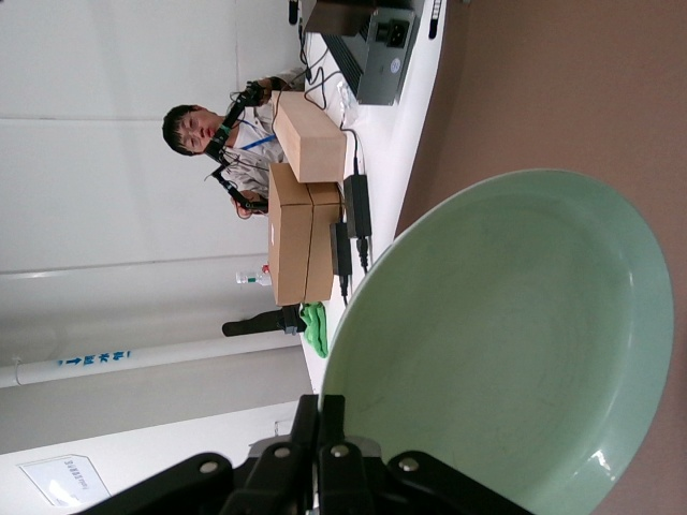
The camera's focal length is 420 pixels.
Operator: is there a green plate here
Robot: Yes
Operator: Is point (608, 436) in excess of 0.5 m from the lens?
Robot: No
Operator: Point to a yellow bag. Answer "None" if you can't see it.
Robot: None
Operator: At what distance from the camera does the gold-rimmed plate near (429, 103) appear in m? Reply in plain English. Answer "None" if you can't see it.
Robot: None
